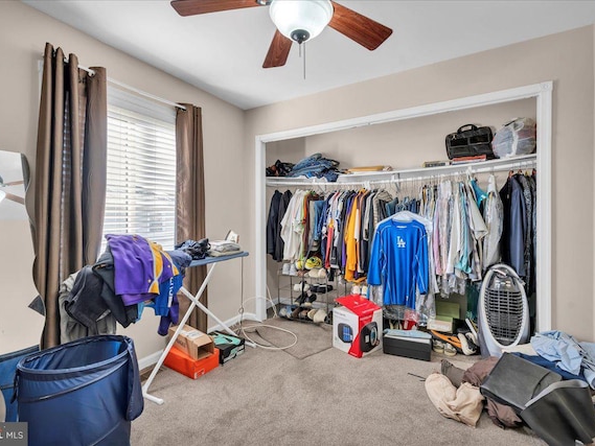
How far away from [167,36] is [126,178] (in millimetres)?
1136

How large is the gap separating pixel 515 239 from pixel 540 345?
0.86 meters

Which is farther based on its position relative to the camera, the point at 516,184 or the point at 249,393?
the point at 516,184

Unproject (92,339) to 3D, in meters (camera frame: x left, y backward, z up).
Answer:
(1.15, -1.71, -0.65)

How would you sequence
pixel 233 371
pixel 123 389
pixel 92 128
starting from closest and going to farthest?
pixel 123 389
pixel 92 128
pixel 233 371

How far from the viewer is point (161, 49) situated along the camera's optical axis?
2.43 metres

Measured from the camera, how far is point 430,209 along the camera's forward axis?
313cm

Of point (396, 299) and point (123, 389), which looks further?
point (396, 299)

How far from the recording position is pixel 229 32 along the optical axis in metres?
2.22

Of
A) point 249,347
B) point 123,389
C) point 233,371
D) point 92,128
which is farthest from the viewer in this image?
point 249,347

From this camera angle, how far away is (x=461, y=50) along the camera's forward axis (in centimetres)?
258

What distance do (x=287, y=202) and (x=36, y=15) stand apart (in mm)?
2711

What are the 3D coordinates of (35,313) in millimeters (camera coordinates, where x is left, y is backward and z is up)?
(1525, -1768, -528)

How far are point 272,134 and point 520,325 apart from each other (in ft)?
9.95

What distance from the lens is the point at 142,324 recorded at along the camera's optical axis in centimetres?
262

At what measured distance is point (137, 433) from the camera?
70.8 inches

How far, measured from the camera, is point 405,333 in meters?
2.95

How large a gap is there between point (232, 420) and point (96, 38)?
282 centimetres

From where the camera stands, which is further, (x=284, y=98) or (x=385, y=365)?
(x=284, y=98)

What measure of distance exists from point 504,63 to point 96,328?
3467 mm

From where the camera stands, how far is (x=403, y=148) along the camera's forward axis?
12.3ft

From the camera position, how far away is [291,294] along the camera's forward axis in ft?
13.4

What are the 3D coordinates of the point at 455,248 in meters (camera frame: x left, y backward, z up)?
(-1.44, -2.89, -0.23)
